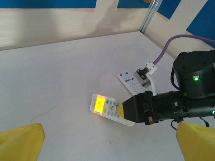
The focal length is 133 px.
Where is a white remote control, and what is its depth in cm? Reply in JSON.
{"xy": [105, 107], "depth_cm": 34.8}
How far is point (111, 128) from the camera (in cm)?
36.2
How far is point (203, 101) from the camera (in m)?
0.230
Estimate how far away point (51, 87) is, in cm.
40.1
